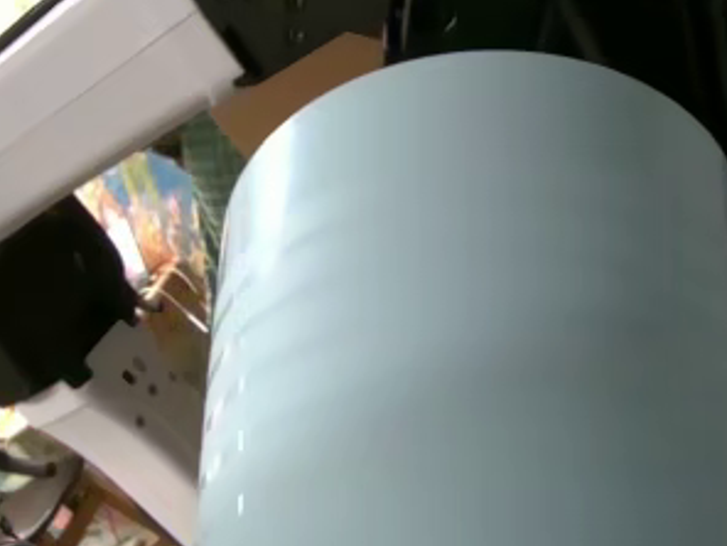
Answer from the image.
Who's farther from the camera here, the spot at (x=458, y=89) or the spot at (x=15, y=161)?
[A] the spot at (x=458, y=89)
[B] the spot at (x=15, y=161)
[B]
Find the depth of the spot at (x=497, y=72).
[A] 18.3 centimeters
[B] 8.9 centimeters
[B]
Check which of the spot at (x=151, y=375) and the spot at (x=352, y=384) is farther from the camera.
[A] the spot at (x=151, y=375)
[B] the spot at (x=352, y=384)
[A]
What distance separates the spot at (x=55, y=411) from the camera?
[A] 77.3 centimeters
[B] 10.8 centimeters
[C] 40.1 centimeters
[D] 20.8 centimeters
[C]
